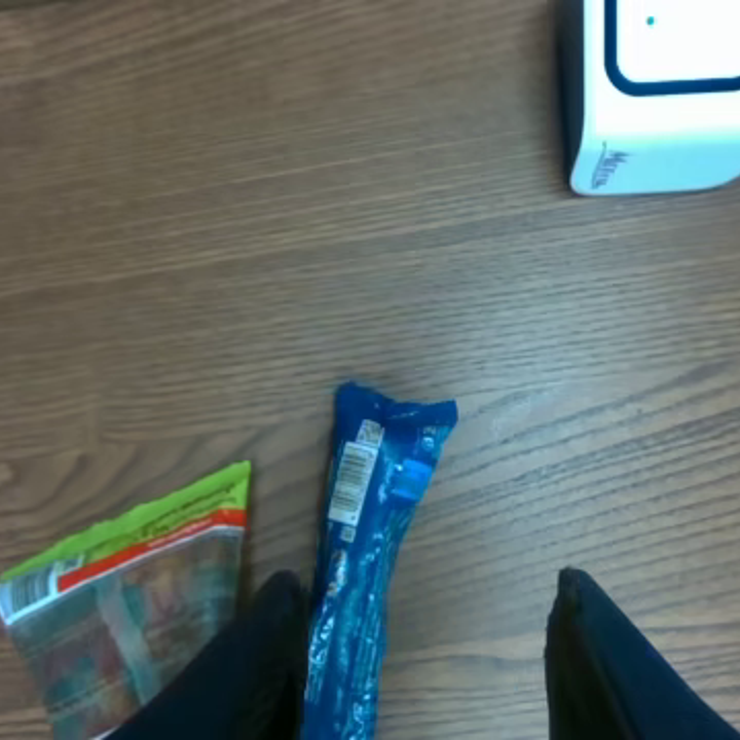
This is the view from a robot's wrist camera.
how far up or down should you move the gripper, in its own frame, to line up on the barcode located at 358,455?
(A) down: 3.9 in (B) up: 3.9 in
A
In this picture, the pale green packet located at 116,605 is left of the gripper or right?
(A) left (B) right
A
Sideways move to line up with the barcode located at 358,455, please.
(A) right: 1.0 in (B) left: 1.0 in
B
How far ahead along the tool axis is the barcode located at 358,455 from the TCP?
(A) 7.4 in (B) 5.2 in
A
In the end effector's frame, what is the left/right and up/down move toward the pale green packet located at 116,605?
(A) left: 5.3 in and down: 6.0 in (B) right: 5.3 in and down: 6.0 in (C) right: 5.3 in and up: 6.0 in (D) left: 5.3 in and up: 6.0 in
A
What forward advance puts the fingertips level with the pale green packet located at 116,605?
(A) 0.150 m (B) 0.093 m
A
